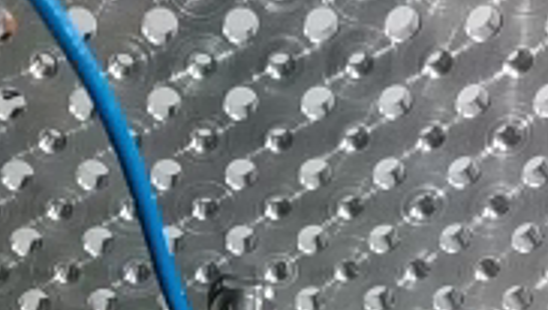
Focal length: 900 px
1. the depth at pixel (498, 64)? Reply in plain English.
Seen from the camera, pixel (498, 64) lies at a depth of 240 millimeters.
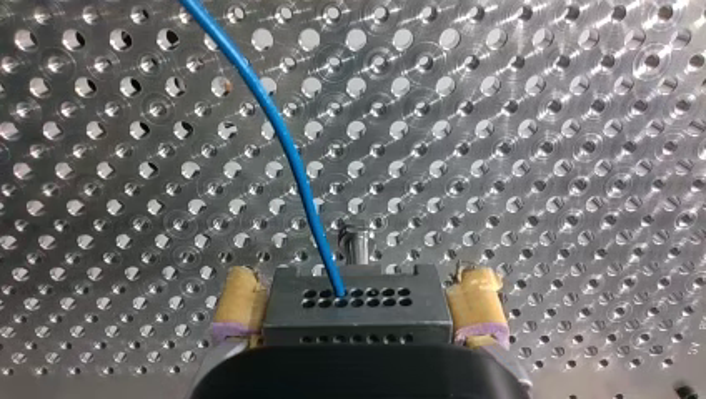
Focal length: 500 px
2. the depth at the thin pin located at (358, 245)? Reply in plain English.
Seen from the camera, the thin pin located at (358, 245) lies at a depth of 257 millimeters.
